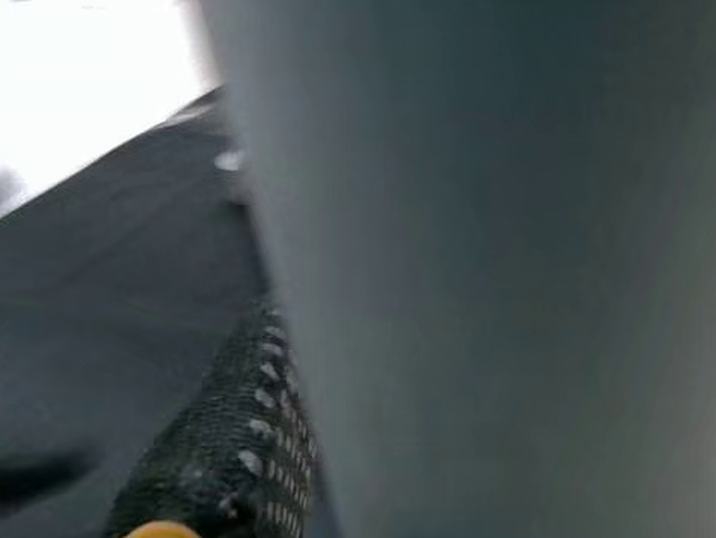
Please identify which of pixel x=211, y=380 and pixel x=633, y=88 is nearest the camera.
pixel x=633, y=88
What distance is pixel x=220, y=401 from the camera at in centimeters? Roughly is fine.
7
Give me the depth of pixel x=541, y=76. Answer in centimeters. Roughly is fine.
4
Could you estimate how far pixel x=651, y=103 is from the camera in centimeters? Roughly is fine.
4
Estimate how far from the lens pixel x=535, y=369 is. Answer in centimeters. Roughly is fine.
5
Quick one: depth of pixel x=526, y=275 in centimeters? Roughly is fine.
5
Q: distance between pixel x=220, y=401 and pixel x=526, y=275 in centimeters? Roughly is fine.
4
